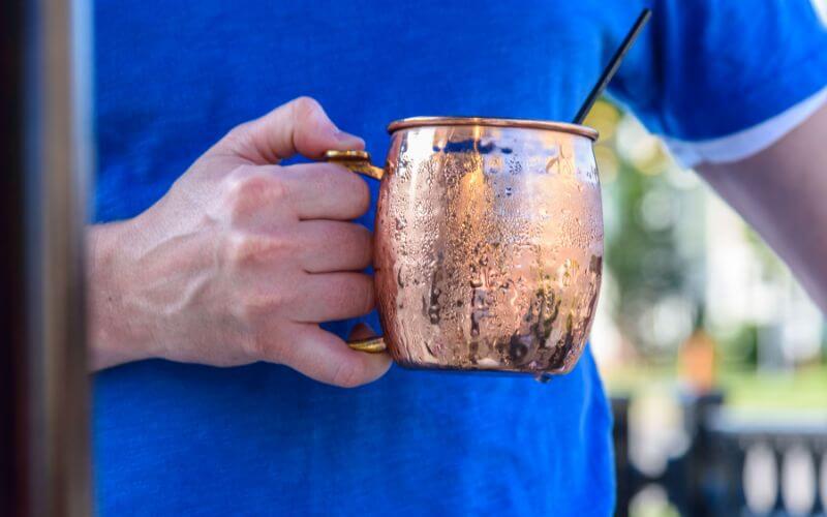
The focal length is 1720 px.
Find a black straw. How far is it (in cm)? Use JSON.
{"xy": [612, 66], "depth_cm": 70.9}
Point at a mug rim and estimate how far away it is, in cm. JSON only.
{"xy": [491, 123], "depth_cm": 62.8}
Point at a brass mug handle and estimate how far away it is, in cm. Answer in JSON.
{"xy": [376, 174], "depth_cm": 68.0}
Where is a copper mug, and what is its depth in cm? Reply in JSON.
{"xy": [485, 243], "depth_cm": 62.5}
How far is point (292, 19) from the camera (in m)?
0.772
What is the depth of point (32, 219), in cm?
38.0
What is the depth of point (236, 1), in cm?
76.8
